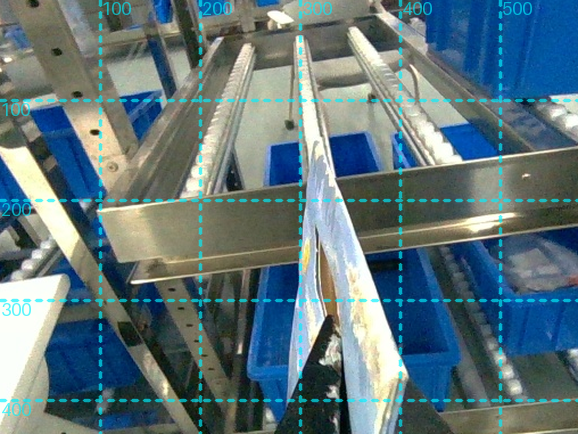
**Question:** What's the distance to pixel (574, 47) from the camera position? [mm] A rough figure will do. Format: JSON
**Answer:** {"value_mm": 558}

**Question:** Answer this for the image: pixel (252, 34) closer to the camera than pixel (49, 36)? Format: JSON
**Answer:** {"value": false}

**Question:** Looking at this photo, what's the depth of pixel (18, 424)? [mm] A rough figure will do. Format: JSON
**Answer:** {"value_mm": 541}

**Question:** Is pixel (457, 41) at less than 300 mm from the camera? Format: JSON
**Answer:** {"value": false}

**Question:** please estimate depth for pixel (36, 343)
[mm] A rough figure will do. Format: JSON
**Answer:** {"value_mm": 585}

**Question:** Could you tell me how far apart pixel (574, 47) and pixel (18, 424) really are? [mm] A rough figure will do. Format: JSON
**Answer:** {"value_mm": 809}

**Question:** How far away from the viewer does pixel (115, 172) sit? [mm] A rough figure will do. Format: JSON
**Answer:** {"value_mm": 614}

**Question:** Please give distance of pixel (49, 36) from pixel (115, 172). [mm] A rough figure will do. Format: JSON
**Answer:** {"value_mm": 179}

